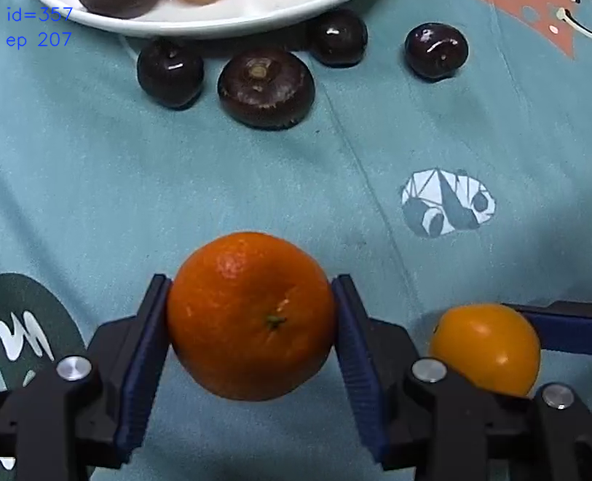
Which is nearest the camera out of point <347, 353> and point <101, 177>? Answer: point <347, 353>
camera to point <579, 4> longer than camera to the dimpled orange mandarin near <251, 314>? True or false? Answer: true
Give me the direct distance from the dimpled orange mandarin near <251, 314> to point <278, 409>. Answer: 81 mm
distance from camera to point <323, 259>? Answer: 187 mm
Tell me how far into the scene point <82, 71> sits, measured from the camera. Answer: 204 mm
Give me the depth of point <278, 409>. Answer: 166 mm
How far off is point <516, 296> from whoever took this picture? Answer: 186 mm
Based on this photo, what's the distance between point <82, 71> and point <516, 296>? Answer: 242 mm
